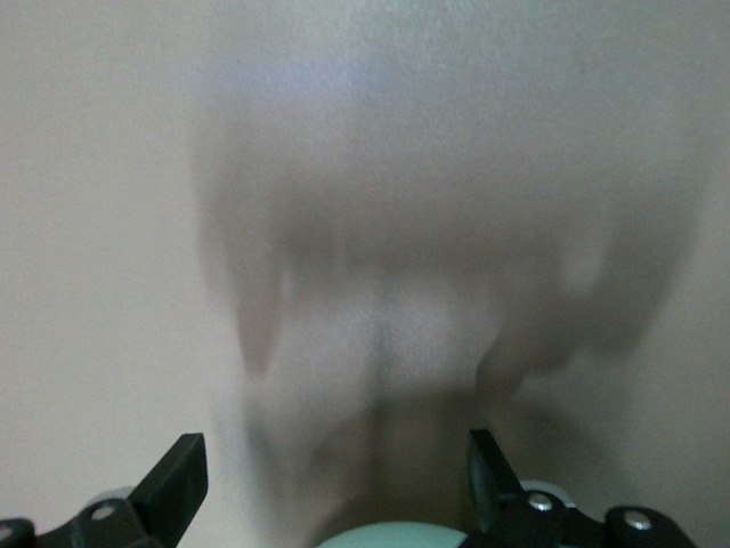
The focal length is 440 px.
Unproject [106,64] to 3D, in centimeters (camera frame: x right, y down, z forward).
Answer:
(-8.5, -6.8, 14.1)

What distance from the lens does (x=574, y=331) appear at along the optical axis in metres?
0.143

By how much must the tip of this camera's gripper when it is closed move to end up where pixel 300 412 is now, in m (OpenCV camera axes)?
(-0.015, -0.006, 0.008)

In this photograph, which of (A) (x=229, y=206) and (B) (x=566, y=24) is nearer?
(B) (x=566, y=24)

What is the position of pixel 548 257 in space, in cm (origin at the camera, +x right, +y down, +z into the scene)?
(5.6, -0.6, 13.7)

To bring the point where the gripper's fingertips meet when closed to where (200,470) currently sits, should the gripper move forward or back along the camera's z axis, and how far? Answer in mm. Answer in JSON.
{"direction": "back", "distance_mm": 20}

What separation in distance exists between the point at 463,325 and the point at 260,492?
0.117m

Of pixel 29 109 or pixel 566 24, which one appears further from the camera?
pixel 29 109

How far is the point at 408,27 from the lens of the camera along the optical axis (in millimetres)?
123

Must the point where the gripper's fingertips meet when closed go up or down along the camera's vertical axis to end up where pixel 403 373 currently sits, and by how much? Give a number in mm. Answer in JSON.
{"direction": "up", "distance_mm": 25}

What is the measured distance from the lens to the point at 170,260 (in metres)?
0.161

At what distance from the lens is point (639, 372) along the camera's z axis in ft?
0.469

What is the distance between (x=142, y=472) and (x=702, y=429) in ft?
0.734

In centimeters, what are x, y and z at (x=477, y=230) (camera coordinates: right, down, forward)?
(3.4, -1.4, 13.8)

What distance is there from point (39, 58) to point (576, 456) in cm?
22.9

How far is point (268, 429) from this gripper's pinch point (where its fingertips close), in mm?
32

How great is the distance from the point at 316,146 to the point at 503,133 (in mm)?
56

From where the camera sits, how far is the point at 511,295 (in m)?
0.142

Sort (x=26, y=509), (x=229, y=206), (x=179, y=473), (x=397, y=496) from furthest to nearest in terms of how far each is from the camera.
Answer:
(x=26, y=509), (x=397, y=496), (x=229, y=206), (x=179, y=473)

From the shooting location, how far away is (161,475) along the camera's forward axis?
12.0 centimetres

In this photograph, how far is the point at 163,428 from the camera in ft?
0.616

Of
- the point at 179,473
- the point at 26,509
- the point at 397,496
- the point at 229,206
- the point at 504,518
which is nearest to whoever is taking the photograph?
the point at 504,518

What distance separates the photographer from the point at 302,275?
0.153 metres

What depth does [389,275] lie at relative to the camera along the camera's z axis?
14.8 centimetres

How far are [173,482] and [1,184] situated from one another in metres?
0.129

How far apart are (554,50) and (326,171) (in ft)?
0.239

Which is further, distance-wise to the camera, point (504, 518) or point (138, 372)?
point (138, 372)
